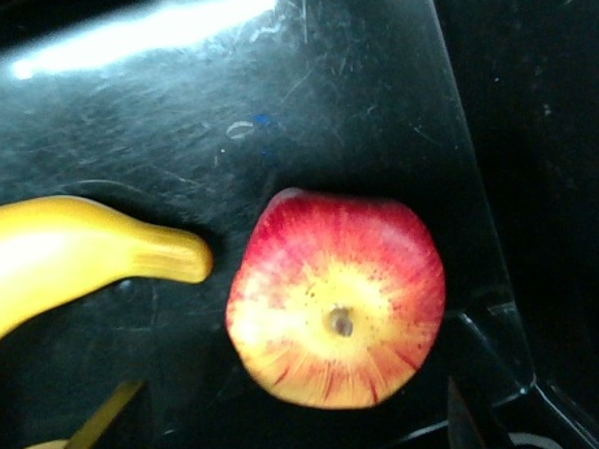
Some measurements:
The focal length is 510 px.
To pick up the apple near (337, 299), how wide is it across in m?
Probably around 0.061 meters.
